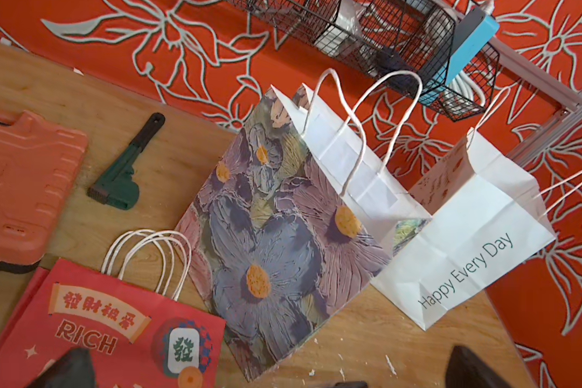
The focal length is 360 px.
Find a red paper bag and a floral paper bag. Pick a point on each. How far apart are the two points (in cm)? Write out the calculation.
Red paper bag: at (154, 340), depth ≈ 40.7 cm
Floral paper bag: at (287, 255), depth ≈ 37.7 cm
Difference in the image plane ≈ 17.7 cm
Depth difference = 40.7 − 37.7 = 3.0 cm
Total distance = √(difference in the image plane² + depth difference²) = √(17.7² + 3.0²) = 18.0 cm
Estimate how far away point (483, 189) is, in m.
0.535
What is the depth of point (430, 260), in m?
0.607
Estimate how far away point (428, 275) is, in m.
0.622
